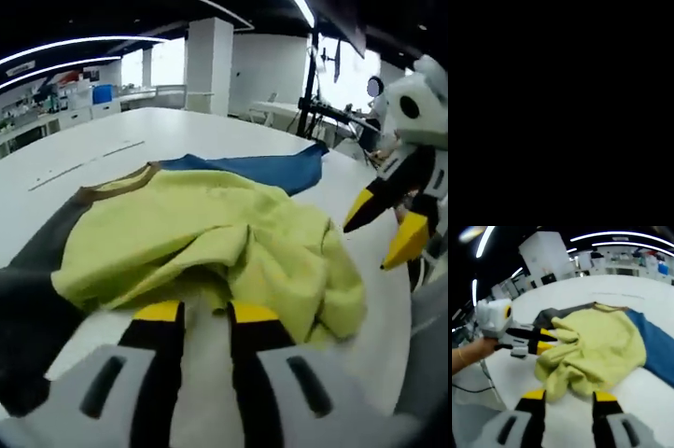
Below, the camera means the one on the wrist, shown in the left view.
Between pixel x=92, y=235 and pixel x=295, y=282, the one that lies farther from the camera is pixel x=92, y=235.
Pixel x=133, y=57 and pixel x=295, y=282 are 768.7 centimeters apart.
Looking through the camera, pixel x=281, y=122 is about 205.4 centimeters away.
The distance from the camera to pixel x=212, y=367 comes out to 10.0 centimeters.
Given pixel x=166, y=88 and pixel x=295, y=185, the farther one from the lens is pixel x=166, y=88.
The distance from the camera to pixel x=133, y=57 is 432.9 centimeters.
Pixel x=166, y=88 lies at a distance from pixel x=281, y=122 of about 163.5 centimeters.
